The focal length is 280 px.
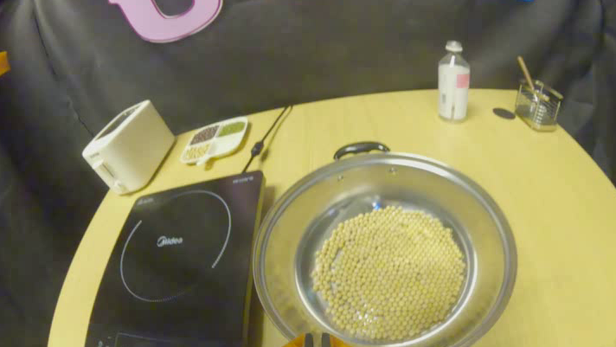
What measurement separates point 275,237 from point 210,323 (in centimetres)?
13.5

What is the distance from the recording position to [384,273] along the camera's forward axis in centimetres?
29.1

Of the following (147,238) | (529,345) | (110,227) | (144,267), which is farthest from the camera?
(110,227)

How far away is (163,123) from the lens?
0.68 meters

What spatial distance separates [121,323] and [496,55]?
3.218ft

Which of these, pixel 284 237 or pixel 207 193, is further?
pixel 207 193

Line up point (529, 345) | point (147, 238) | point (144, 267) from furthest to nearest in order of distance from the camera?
point (147, 238), point (144, 267), point (529, 345)

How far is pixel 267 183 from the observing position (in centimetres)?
50.2

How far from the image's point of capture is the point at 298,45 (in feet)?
1.95

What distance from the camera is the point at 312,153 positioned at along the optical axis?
0.54 metres

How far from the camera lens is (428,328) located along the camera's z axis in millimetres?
226

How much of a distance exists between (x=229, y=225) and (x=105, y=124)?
0.69m

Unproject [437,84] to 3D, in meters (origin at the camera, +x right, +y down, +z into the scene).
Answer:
(0.333, -0.286, 0.653)

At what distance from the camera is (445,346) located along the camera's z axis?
18.7cm

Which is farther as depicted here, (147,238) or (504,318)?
(147,238)

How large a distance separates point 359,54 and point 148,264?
0.65 m

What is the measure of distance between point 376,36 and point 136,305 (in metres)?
0.73

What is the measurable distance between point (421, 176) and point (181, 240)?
13.26 inches

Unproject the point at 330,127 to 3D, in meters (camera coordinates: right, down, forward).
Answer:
(0.047, -0.115, 0.601)

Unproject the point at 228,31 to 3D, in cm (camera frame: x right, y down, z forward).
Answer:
(-18.3, -39.1, 56.0)

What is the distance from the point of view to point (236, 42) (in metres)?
0.58

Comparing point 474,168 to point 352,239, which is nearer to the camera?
point 352,239

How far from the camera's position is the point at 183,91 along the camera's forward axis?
659 mm
